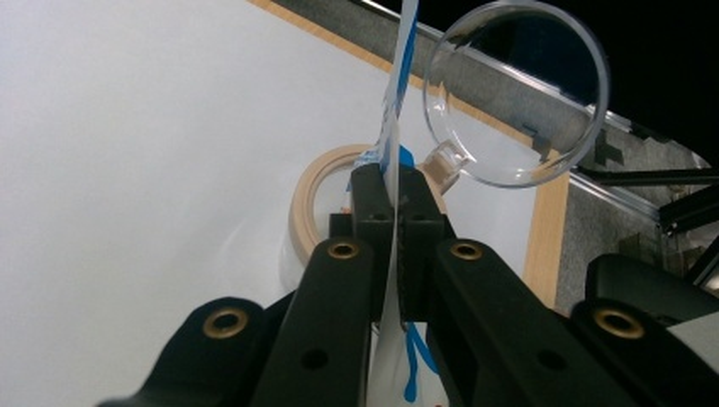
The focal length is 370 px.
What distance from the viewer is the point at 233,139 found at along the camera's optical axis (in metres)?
0.282

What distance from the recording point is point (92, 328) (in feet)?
0.676

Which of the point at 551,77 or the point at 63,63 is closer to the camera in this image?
the point at 551,77

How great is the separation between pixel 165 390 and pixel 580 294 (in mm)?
1289

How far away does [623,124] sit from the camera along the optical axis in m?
1.473

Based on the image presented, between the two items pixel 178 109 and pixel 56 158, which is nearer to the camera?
pixel 56 158

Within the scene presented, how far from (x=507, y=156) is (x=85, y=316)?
245mm

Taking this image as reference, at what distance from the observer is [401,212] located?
0.092 m

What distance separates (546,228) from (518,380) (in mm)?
328

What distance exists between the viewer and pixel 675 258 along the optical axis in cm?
124.3

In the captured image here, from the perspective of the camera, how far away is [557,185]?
1.215ft

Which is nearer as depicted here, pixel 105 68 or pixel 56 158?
pixel 56 158

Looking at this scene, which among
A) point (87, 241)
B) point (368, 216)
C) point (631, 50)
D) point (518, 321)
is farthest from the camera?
point (631, 50)

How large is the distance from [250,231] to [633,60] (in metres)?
1.277

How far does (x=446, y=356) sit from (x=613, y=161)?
166.1 cm

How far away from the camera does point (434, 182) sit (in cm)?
19.9

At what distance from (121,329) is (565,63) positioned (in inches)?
10.31

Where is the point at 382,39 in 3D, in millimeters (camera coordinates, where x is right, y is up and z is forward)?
(86, 565, 1268)

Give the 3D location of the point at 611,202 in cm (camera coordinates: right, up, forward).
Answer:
(91.9, 0.1, 131.9)

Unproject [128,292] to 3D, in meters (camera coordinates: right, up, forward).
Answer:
(-0.138, -0.054, 0.219)

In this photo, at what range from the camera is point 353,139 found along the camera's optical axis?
0.312 metres

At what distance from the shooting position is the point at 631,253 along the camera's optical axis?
120.9 cm

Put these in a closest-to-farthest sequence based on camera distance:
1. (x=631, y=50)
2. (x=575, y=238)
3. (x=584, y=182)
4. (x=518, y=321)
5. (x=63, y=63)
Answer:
(x=518, y=321), (x=63, y=63), (x=631, y=50), (x=575, y=238), (x=584, y=182)
